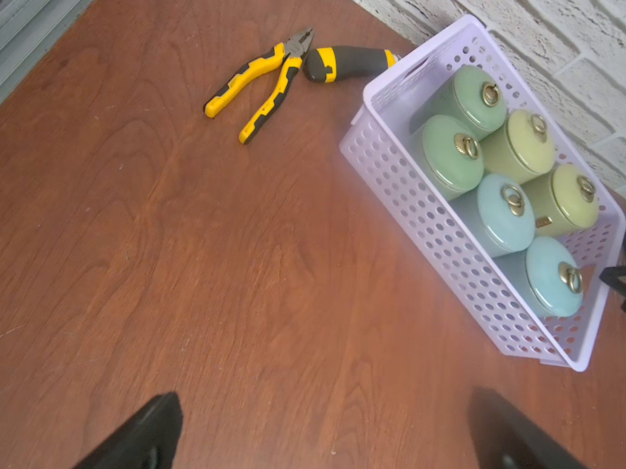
Q: Relative to the gripper, is the basket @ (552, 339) on the left? Yes or no?
A: no
Q: quick check: the blue-green tea canister @ (469, 97) left or right of the tool tip
A: right
Q: From the fingertips, how far forward (along the gripper axis) is the basket, in inches? A rough figure will do. Digits only.
A: 7
Q: How far forward is the blue-green tea canister @ (469, 97), measured from the fingertips along where the gripper points, in inches? A rough figure will do. Digits only.
A: 12
